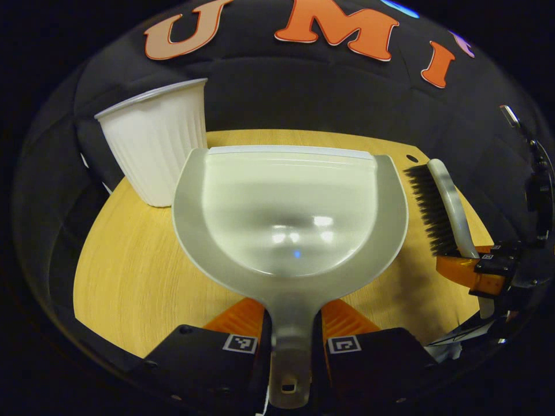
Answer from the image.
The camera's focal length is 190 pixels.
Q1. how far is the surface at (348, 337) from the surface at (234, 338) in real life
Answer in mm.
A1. Approx. 54 mm

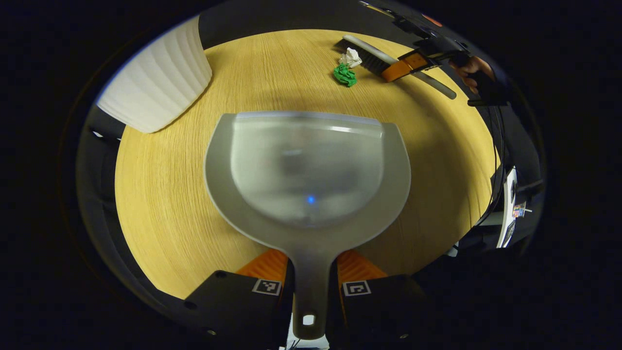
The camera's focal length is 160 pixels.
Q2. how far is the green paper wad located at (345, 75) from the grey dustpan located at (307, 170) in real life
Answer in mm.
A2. Approx. 155 mm

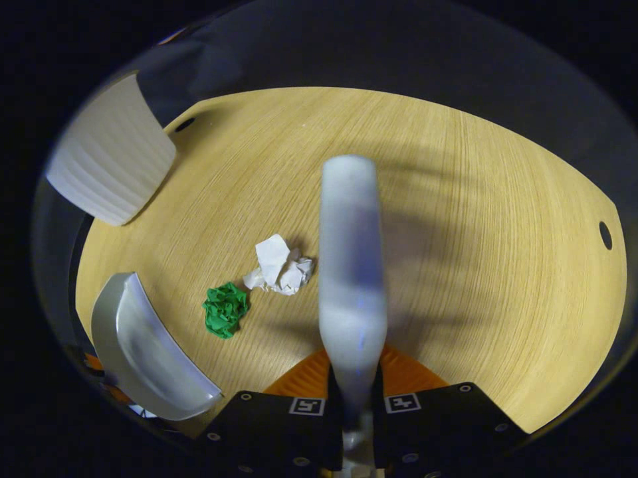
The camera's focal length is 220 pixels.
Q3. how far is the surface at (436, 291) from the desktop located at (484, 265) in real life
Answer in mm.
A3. Approx. 51 mm

